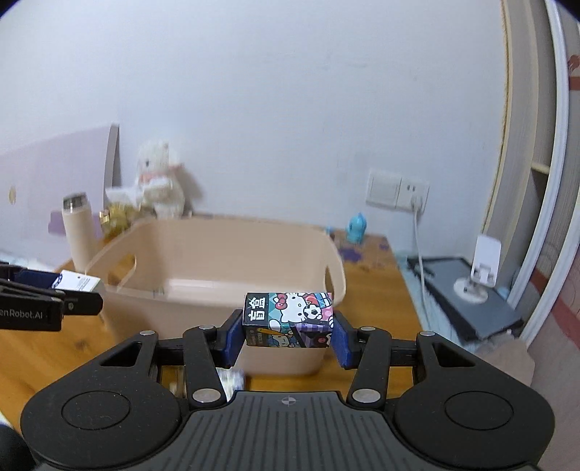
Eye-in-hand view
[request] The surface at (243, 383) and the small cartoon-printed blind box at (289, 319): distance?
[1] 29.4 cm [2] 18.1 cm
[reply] 2
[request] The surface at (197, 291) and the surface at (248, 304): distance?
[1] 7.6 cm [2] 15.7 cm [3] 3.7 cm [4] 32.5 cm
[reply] 4
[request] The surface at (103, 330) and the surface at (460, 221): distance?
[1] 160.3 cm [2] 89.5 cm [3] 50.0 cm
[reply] 2
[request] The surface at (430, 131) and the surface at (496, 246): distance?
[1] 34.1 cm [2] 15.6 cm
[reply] 1
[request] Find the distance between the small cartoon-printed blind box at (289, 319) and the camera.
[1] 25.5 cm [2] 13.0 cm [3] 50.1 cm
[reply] 2
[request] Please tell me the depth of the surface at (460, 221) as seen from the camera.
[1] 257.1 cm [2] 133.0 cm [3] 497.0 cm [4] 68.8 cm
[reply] 4
